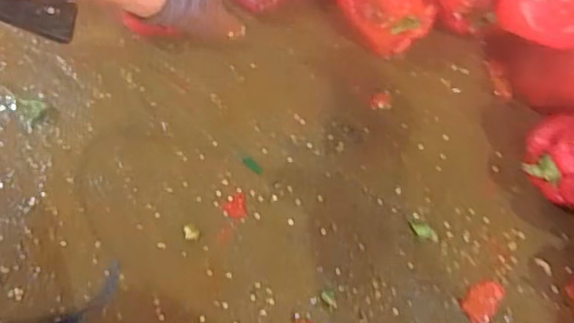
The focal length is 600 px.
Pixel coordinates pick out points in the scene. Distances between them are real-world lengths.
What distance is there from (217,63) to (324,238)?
0.762 ft

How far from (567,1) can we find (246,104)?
34.2cm

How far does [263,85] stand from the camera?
2.221 feet

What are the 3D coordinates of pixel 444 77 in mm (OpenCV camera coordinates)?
(180, -96, 678)

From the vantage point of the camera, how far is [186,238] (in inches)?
24.90

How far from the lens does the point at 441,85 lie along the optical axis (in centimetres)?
67.7

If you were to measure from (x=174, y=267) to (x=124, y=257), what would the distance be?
0.181 ft

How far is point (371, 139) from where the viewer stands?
25.95 inches

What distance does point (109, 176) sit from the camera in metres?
0.654

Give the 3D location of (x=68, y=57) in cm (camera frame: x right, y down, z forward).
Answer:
(-24.5, -11.7, 67.5)

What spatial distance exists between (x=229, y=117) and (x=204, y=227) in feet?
0.411

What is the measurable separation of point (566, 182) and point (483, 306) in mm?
149

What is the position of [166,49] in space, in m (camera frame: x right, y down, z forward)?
(-0.137, -0.128, 0.684)

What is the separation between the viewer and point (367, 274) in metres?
0.620

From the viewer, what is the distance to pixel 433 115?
0.669 metres

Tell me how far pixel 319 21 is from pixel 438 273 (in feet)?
1.028

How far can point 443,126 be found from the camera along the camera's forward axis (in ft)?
2.181

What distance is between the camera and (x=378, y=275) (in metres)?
0.619
